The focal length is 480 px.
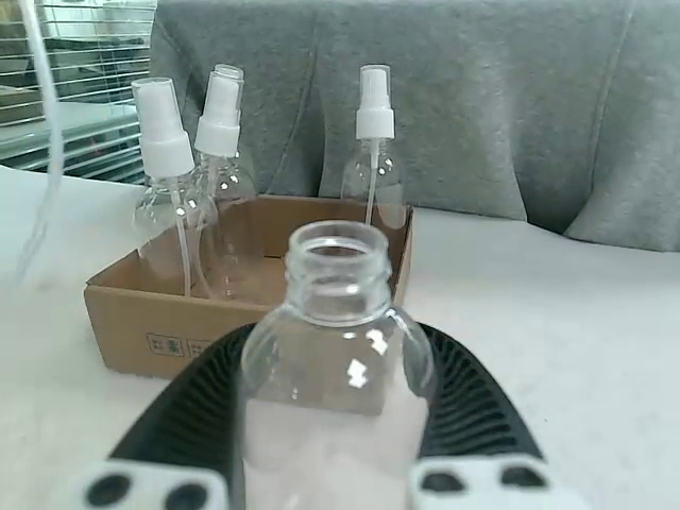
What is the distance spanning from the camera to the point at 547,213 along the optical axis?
497 millimetres

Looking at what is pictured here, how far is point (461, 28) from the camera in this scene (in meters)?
0.40

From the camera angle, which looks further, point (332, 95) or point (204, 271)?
point (332, 95)

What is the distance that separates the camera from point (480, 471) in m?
0.08

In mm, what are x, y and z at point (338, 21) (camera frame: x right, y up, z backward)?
(-10, 212, -437)

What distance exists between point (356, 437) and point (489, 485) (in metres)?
0.04

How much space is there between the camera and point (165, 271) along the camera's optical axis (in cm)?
27.8

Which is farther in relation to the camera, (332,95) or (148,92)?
(332,95)

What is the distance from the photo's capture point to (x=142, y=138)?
0.788 ft

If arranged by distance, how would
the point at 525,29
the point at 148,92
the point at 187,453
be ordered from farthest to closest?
the point at 525,29, the point at 148,92, the point at 187,453

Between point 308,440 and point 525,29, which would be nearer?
point 308,440

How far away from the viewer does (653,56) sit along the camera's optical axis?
0.36 metres

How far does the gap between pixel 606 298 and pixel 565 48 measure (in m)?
0.20

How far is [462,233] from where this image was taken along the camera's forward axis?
470mm

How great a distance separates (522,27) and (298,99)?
22.1cm

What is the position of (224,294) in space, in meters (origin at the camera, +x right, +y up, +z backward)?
(-0.085, -0.027, -0.326)

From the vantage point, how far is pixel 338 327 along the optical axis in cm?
10.7

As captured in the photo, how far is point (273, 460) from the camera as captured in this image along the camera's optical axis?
0.10 metres

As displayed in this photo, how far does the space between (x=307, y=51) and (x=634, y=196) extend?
325 mm

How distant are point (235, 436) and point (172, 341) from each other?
0.18 metres

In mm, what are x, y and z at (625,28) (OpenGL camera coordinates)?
(204, 168, -355)

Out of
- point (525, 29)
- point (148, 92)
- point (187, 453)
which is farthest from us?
point (525, 29)

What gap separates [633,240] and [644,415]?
234 millimetres
